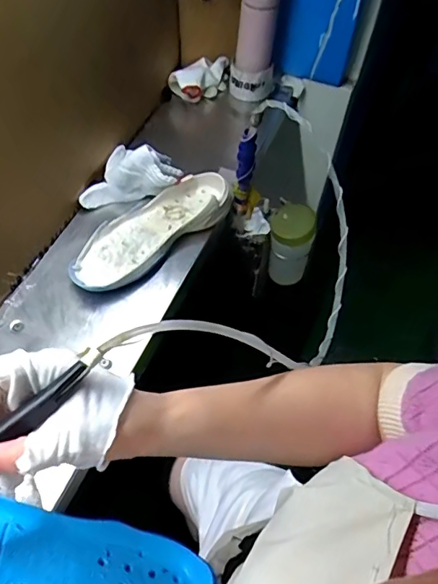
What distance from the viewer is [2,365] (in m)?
0.285

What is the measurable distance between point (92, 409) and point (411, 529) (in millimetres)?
183

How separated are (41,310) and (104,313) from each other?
0.291ft

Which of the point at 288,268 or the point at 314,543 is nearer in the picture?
the point at 314,543

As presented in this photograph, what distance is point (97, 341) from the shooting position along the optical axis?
664 millimetres

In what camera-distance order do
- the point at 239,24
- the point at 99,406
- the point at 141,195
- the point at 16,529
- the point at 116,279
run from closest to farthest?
the point at 99,406
the point at 16,529
the point at 116,279
the point at 141,195
the point at 239,24

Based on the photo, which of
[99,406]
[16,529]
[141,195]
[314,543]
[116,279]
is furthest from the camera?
[141,195]

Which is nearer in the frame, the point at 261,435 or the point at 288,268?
the point at 261,435

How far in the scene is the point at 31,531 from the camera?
1.098 ft

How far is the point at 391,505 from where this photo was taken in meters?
0.248

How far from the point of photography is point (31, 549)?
1.061 ft

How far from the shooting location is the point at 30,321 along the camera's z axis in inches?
26.43

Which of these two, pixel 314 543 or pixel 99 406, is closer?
pixel 314 543

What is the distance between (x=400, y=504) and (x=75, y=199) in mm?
677

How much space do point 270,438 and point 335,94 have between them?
90.5cm

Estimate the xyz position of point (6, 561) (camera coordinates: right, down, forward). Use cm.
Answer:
(-14.0, 17.7, 30.7)

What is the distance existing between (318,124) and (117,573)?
1051mm

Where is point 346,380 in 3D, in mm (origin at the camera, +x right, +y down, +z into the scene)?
(100, 70, 389)

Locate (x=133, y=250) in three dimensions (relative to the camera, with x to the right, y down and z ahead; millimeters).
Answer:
(-126, -61, 722)

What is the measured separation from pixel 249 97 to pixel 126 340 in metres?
0.823

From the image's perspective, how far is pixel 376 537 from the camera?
241 mm

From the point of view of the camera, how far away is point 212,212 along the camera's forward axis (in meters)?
0.757

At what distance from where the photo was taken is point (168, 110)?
3.278 ft
